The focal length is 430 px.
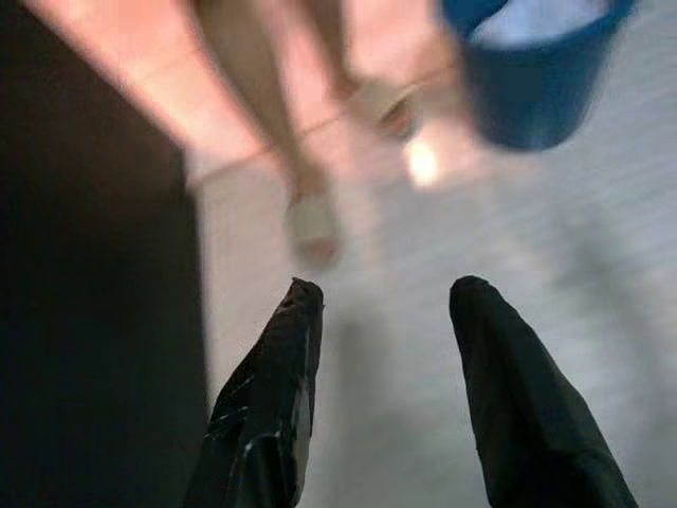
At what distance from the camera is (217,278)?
983mm

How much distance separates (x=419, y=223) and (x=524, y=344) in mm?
800

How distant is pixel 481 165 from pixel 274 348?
0.87 metres

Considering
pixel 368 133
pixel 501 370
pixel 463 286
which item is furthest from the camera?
pixel 368 133

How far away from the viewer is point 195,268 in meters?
0.94

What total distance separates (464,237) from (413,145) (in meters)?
0.25

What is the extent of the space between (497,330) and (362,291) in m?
0.77

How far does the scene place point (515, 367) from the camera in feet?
0.23

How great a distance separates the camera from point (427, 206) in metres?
0.87

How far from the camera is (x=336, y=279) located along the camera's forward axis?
87.4cm

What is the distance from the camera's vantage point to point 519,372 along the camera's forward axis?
0.230ft

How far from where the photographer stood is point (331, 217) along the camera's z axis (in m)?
0.93

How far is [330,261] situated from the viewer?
89.4 centimetres

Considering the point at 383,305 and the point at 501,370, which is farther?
the point at 383,305

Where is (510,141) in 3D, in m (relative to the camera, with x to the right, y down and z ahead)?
(0.335, -0.222, 0.855)

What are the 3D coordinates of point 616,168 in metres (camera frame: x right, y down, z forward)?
(0.517, -0.158, 0.806)

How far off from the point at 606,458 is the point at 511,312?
0.100 ft

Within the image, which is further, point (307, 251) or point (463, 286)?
point (307, 251)

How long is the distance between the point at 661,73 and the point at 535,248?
1.446 ft

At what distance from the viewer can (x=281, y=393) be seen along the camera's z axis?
2.61 inches

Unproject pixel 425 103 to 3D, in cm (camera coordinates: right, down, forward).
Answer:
(19.2, -34.3, 98.7)

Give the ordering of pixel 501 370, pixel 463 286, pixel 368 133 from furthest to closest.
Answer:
pixel 368 133 → pixel 463 286 → pixel 501 370
